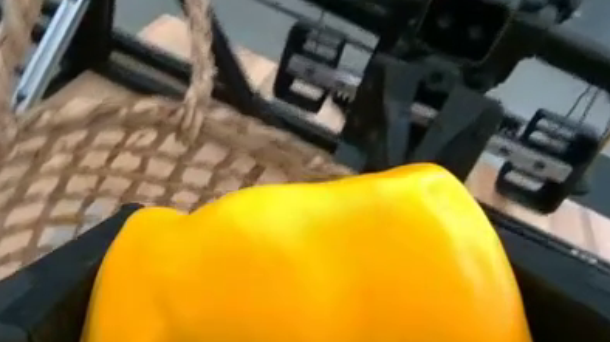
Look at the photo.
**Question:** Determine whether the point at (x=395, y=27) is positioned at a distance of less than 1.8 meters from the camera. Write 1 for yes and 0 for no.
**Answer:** 1

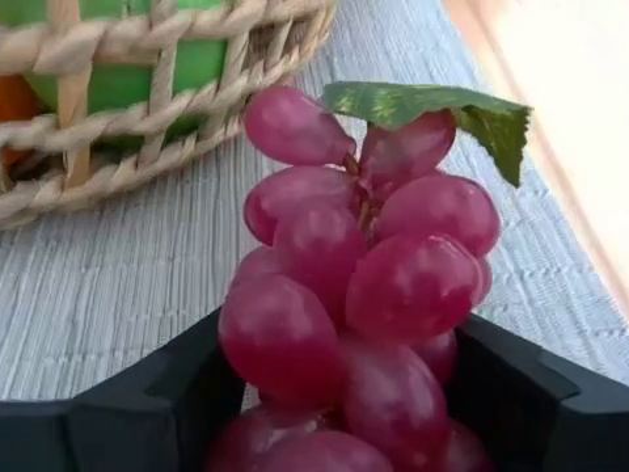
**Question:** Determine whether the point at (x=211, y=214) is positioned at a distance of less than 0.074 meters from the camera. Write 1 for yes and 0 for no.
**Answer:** 0

